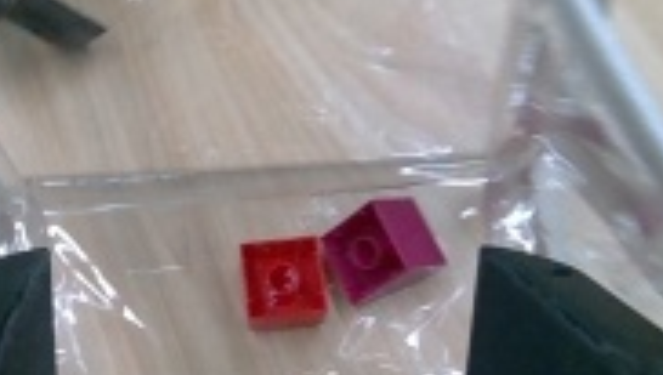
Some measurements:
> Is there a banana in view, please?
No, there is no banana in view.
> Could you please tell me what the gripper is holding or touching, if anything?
The gripper does not appear to be holding anything.
> What's the z-distance of the red brick near 282,282 from the camera?
0.319 meters
> The magenta brick near 380,249 is how far from the camera?
0.317 meters
> What depth does the camera see the spot at pixel 602,369 at?
0.080 meters
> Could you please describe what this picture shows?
A red toy brick and a magenta toy brick lie hollow side showing on or in clear plastic over a light wooden surface, with dark gripper fingers at the lower left and right edges.
> How far off is the spot at pixel 81,194 from whoever took this picture?
0.338 meters
